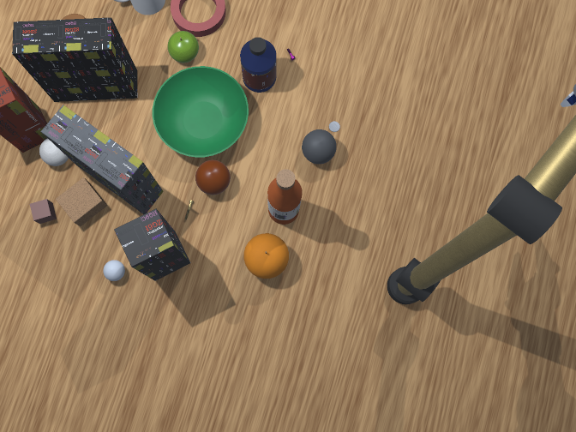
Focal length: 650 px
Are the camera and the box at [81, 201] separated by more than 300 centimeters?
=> no
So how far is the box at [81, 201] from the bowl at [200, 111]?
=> 29 centimeters
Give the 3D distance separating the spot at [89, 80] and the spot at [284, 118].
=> 38 centimeters
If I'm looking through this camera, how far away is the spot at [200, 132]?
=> 128 centimeters
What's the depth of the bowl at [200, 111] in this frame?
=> 129 centimeters
